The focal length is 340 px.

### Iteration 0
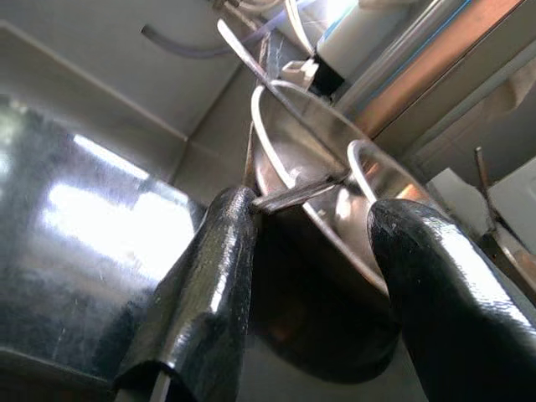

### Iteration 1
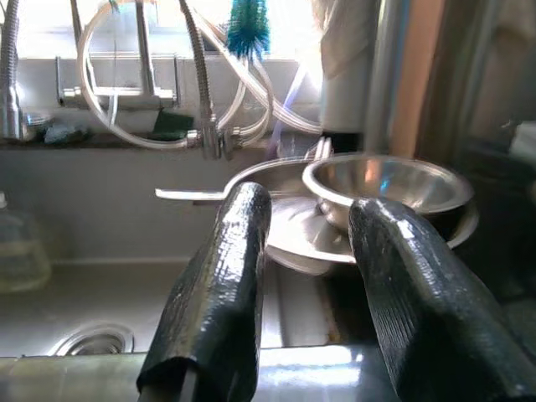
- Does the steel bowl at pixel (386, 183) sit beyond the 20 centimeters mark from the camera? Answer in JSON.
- {"value": true}
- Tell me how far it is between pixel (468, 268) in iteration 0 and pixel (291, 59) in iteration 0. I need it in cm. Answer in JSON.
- {"value_cm": 44.9}
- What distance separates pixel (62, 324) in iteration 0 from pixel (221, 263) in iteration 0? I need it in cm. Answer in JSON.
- {"value_cm": 4.1}
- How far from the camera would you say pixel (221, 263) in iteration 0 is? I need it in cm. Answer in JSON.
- {"value_cm": 6.2}
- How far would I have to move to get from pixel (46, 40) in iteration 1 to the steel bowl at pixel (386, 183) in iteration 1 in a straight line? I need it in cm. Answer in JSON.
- {"value_cm": 64.5}
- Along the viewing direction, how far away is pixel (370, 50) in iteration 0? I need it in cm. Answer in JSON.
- {"value_cm": 42.8}
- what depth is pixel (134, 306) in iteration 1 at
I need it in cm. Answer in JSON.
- {"value_cm": 55.1}
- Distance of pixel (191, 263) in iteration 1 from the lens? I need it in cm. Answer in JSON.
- {"value_cm": 6.6}
